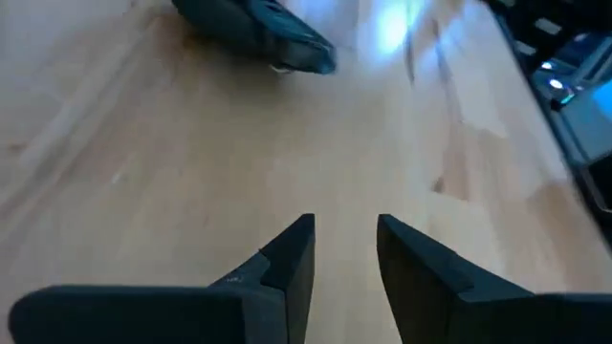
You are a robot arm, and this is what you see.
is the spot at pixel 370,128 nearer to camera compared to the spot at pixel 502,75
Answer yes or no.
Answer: Yes.
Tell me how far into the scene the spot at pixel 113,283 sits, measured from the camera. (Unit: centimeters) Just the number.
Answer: 10.0
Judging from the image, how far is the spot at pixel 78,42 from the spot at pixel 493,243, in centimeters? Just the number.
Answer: 23.8
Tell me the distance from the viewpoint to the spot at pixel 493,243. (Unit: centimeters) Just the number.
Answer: 17.2
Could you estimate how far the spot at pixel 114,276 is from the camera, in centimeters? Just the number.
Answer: 10.1
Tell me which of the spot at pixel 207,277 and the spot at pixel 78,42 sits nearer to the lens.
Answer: spot at pixel 207,277
